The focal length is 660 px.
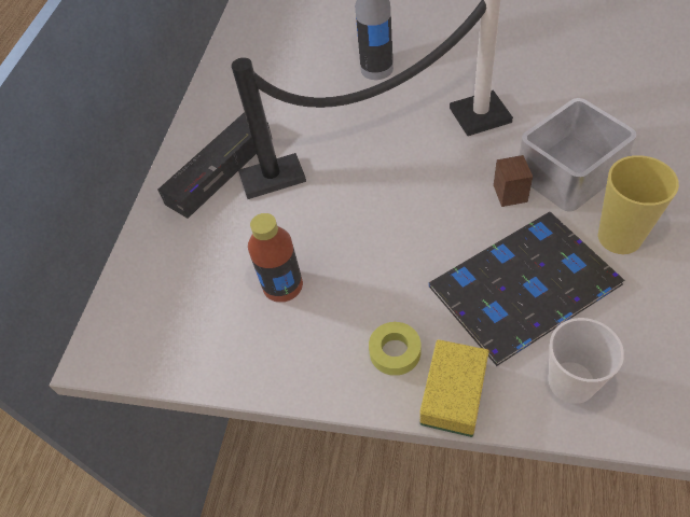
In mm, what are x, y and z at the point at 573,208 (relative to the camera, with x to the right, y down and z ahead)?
(307, -67, 877)

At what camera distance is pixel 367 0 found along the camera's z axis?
3.174ft

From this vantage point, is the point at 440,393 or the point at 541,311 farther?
the point at 541,311

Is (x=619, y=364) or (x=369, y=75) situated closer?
(x=619, y=364)

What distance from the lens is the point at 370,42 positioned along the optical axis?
1017mm

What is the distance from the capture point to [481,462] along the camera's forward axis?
1.61 metres

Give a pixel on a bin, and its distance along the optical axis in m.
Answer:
[576,149], 0.942 m

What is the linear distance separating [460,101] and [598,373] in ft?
1.56

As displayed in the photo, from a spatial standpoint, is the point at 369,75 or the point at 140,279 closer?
the point at 140,279

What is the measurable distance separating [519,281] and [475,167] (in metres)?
0.21

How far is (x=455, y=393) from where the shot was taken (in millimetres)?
709

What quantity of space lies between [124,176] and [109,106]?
4.78 inches

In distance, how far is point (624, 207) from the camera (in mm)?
756

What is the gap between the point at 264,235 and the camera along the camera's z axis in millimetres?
746

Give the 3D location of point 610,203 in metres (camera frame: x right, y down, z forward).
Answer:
(0.316, -0.066, 0.775)

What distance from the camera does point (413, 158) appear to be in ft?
3.17

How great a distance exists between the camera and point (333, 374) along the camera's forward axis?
77.7 centimetres

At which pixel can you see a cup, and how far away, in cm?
(631, 215), 76.2 cm

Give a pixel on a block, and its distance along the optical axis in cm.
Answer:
[512, 180], 85.6 cm

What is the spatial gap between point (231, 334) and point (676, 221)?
0.60 m
